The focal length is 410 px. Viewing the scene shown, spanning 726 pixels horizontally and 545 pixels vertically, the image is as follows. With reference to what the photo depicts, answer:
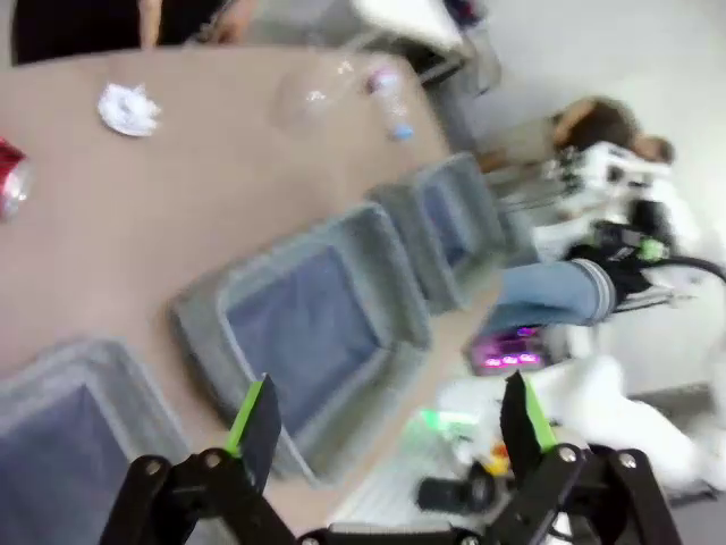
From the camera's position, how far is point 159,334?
13.82 inches

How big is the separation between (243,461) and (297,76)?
60.5 centimetres

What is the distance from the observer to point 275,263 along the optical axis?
1.505 ft

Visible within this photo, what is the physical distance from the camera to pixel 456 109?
3162mm

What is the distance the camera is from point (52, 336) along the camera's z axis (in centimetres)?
27.2

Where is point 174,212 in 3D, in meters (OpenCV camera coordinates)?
(-0.199, -0.068, 0.390)

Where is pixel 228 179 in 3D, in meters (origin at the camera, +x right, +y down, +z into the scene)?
(-0.160, -0.115, 0.450)

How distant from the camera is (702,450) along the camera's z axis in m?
0.52

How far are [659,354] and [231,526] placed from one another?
3.69 m

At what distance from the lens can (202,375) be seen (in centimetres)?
36.0

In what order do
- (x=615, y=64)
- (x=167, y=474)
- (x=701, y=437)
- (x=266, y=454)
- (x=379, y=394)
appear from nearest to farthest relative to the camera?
(x=167, y=474) < (x=266, y=454) < (x=379, y=394) < (x=701, y=437) < (x=615, y=64)

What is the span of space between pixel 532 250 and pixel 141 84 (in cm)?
174.3

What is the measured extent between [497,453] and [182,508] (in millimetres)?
987

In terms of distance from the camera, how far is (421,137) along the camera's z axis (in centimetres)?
83.1

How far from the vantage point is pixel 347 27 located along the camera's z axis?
208.5 centimetres

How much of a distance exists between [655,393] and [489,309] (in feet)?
9.87

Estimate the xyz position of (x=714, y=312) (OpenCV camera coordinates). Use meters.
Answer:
(2.749, 0.268, 2.414)

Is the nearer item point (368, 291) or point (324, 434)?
point (324, 434)

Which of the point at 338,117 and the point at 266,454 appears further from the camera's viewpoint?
the point at 338,117

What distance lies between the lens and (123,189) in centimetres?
34.9

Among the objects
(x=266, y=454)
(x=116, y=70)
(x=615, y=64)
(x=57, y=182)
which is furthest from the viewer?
(x=615, y=64)

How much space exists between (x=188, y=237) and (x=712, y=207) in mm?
3499

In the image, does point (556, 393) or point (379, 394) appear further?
point (556, 393)
